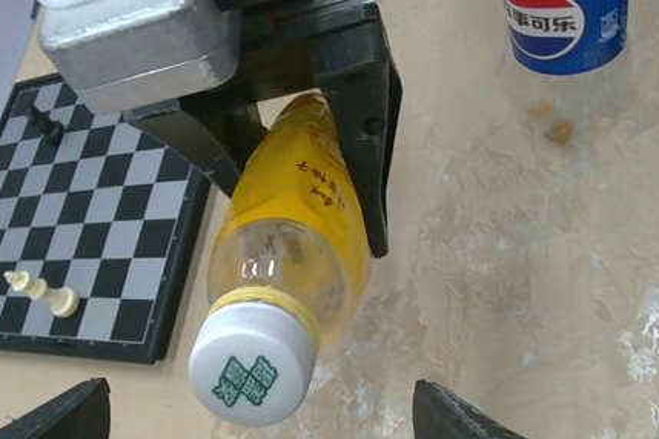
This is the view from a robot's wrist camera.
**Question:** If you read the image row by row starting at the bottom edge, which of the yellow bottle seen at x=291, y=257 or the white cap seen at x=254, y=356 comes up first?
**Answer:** The white cap.

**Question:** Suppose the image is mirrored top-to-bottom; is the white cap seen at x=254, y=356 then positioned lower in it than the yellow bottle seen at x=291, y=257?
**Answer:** No.

